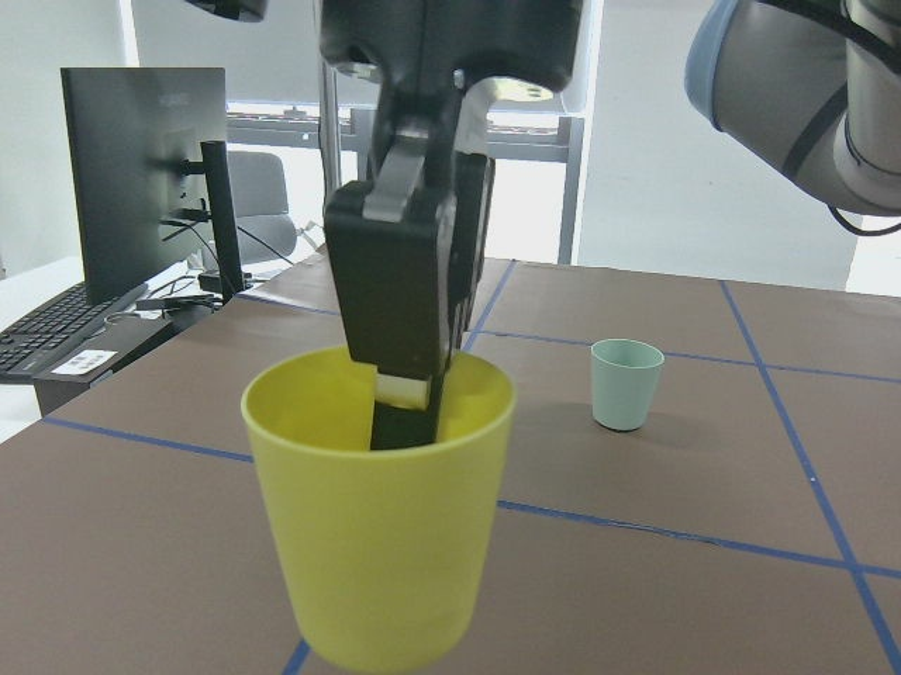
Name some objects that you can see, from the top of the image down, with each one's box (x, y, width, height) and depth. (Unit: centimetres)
black computer monitor: [62, 68, 165, 234], 93.0 cm
black keyboard: [0, 283, 146, 101], 110.3 cm
light green cup: [591, 339, 73, 93], 69.3 cm

